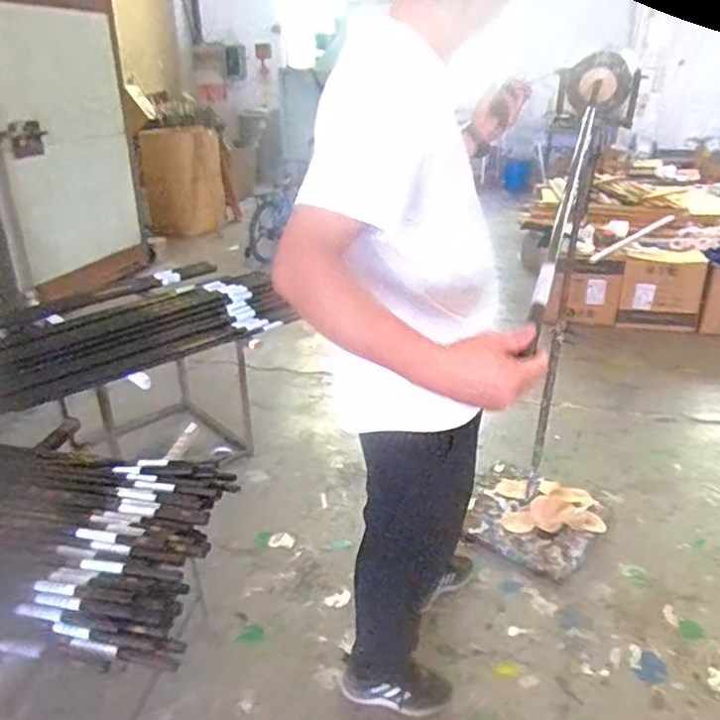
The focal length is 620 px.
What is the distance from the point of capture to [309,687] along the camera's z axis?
5.115 feet

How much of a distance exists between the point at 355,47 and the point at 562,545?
5.170 feet

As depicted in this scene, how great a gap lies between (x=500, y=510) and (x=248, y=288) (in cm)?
118.9

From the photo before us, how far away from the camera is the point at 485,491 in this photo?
2.138 meters

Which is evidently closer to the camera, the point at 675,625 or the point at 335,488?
the point at 675,625

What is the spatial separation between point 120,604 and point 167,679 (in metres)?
0.589

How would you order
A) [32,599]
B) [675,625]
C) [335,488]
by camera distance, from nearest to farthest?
[32,599] → [675,625] → [335,488]

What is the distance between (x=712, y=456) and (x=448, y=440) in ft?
5.400

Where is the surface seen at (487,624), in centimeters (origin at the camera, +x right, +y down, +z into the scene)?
(34.9, 72.3, 169.9)

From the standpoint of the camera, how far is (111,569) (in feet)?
3.762

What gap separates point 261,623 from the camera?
5.662ft

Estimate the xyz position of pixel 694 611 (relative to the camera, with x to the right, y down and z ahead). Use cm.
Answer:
(90.1, 67.7, 167.1)

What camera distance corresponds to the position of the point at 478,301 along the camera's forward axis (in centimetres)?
99.5

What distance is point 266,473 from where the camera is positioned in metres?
2.257

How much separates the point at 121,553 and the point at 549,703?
1.086m

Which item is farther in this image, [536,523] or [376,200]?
[536,523]

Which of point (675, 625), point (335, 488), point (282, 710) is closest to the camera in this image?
point (282, 710)

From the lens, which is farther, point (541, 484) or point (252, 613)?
point (541, 484)

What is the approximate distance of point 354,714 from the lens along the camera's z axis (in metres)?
1.485

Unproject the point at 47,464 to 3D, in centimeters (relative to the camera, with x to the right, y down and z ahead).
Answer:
(-71.3, 23.8, 141.5)

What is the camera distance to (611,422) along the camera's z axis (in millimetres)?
2479

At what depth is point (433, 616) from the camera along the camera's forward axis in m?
1.758

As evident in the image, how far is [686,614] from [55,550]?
157.5 cm
